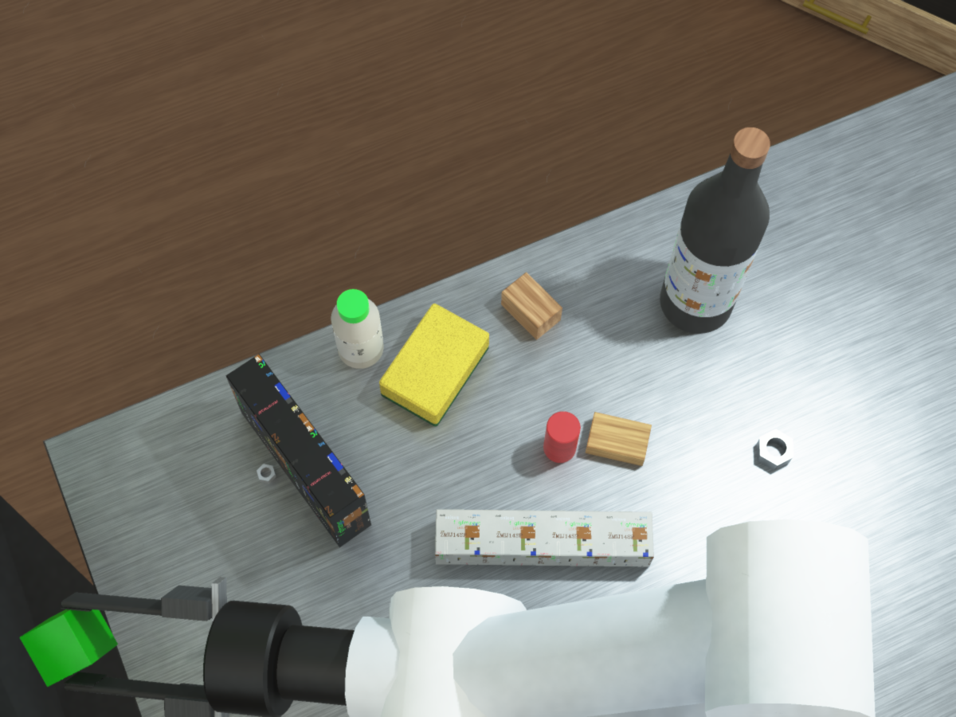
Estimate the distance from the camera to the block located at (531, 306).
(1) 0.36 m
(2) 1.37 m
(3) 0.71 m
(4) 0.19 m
2
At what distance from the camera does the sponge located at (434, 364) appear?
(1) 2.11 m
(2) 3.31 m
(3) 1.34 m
3
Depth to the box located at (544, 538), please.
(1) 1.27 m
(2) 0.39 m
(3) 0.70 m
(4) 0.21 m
1
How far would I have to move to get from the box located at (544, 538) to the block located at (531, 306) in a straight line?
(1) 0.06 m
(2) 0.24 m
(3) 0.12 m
2
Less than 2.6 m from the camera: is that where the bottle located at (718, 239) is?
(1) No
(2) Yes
2
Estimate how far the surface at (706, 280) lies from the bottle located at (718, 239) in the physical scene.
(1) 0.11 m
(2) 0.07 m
2
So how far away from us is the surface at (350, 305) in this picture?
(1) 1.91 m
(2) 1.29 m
2
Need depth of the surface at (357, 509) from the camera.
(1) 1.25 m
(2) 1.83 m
1
